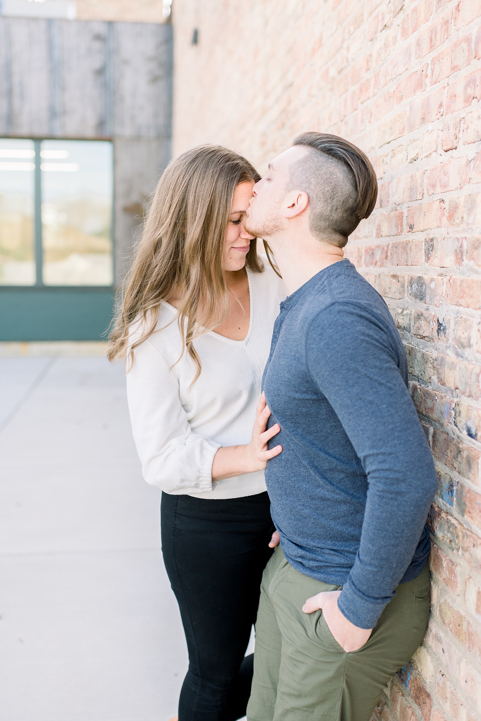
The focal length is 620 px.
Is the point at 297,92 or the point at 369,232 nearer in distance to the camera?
the point at 369,232

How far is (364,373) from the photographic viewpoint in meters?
1.09

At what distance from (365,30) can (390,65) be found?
0.31 metres

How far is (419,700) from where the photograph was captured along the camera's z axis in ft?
4.91

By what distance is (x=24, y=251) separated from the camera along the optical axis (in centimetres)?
1000

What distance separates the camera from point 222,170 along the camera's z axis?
1.69 metres

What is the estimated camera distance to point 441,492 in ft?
4.63

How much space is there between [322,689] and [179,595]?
605mm

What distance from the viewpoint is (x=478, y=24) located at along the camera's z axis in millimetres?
1220

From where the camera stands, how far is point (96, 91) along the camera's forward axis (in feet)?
31.5

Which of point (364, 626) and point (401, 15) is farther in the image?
point (401, 15)

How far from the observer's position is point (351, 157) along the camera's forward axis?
4.38 feet

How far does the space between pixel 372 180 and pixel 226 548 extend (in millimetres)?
1052

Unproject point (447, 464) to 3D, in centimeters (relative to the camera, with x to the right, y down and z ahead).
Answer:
(46, 23, 137)

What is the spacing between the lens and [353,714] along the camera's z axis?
54.4 inches

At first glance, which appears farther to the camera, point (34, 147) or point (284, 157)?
point (34, 147)

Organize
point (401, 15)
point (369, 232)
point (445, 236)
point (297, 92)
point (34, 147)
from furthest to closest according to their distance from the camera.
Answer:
point (34, 147), point (297, 92), point (369, 232), point (401, 15), point (445, 236)

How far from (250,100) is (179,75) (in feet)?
16.8

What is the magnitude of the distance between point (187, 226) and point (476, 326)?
2.77 feet

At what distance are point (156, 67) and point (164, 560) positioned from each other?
9528mm

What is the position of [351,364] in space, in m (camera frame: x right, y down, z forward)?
(0.20, 0.01, 1.09)

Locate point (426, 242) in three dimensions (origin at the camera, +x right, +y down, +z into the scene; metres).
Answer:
(0.45, -0.28, 1.49)

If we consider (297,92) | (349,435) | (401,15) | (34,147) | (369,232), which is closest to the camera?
(349,435)
